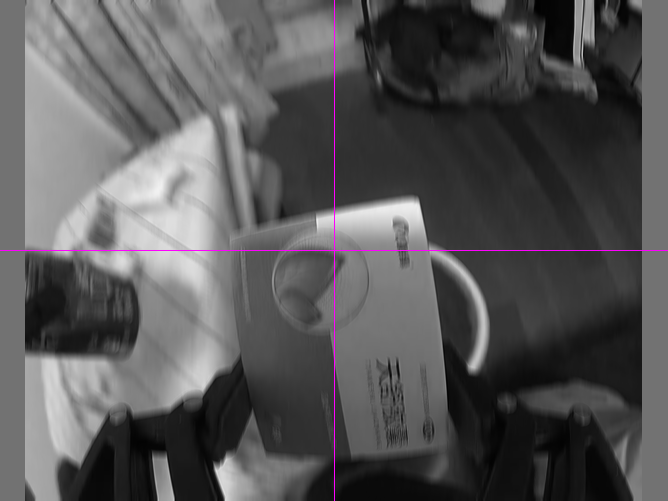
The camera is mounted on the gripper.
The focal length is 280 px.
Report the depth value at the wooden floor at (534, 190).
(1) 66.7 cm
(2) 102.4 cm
1
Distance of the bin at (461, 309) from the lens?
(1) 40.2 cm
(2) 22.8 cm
1
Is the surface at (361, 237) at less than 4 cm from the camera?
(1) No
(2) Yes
1
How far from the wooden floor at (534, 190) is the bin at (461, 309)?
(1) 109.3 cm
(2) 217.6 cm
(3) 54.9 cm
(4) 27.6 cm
3
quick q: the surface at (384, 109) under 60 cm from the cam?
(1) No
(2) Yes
1
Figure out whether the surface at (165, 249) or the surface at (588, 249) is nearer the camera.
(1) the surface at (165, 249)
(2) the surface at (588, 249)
1
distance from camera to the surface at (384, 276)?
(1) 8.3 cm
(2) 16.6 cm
1
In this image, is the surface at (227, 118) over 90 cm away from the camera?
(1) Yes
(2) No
2
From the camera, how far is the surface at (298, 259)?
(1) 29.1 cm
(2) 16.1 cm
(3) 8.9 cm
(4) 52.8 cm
3
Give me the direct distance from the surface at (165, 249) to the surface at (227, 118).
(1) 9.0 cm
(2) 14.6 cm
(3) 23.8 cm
3
